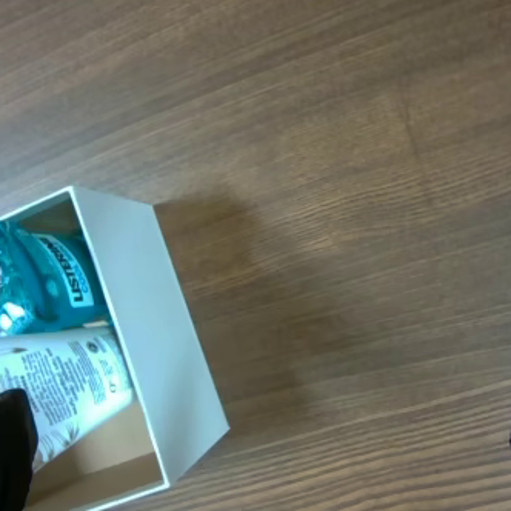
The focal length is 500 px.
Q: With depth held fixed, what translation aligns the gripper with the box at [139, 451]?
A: I'd say 11.6 cm left and 24.5 cm down.
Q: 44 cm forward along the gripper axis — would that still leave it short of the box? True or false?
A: False.
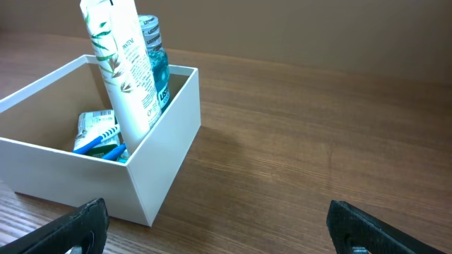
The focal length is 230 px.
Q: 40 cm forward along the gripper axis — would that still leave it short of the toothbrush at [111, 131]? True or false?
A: False.
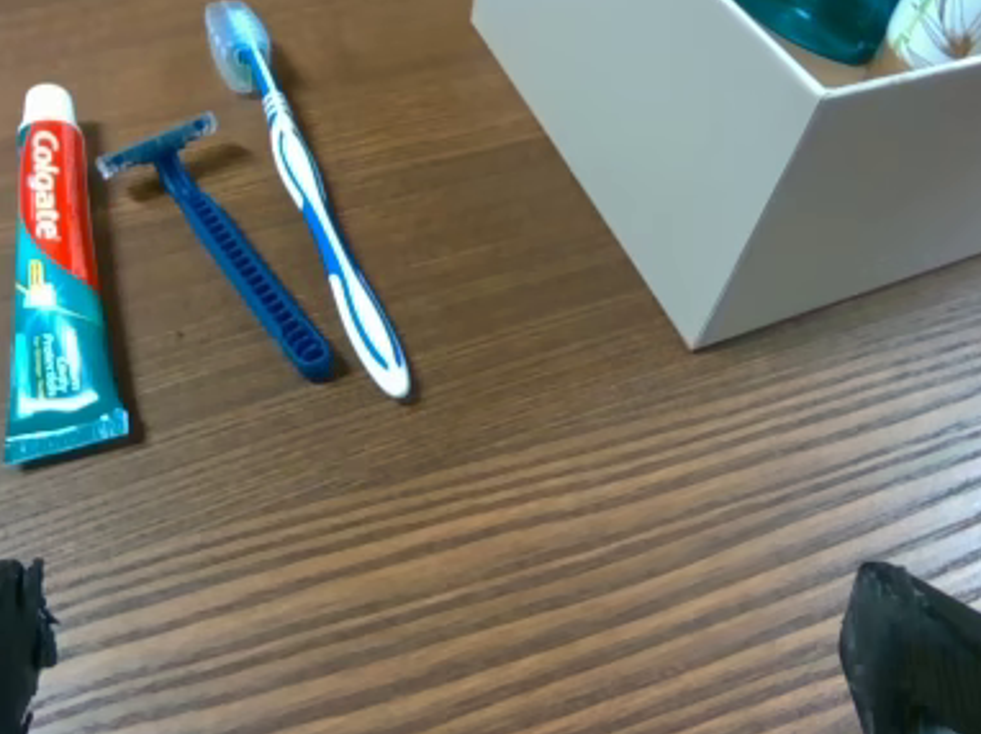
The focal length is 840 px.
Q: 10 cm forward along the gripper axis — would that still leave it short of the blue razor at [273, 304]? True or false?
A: True.
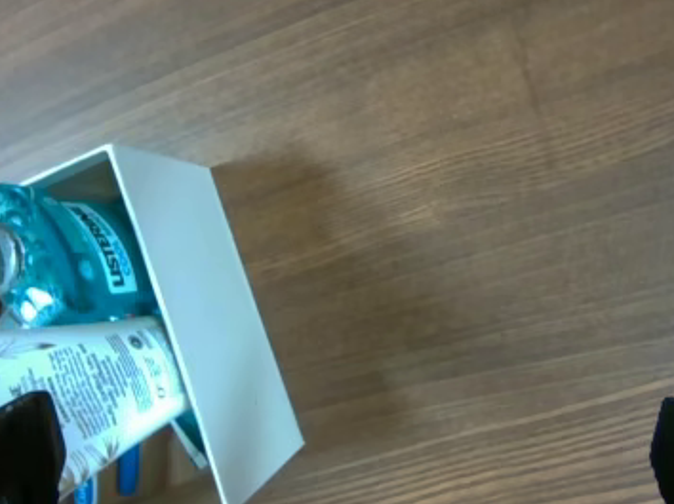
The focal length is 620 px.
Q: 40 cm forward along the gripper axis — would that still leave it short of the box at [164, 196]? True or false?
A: False.
